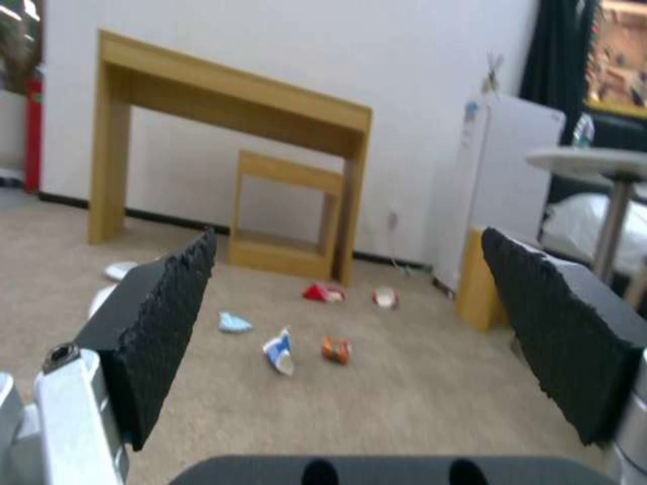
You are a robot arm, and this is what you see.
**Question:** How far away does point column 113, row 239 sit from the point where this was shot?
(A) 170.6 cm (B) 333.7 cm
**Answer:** A

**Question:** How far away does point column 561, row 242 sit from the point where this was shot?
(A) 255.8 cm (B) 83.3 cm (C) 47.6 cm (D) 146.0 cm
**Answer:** A

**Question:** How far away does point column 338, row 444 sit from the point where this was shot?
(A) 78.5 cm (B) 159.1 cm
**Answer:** A

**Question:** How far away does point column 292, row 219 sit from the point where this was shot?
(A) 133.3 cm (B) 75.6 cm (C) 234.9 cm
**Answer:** C

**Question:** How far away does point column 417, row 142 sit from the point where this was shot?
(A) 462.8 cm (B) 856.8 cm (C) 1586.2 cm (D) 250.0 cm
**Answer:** D

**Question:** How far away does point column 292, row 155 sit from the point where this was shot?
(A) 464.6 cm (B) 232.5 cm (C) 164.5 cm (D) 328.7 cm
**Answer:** B

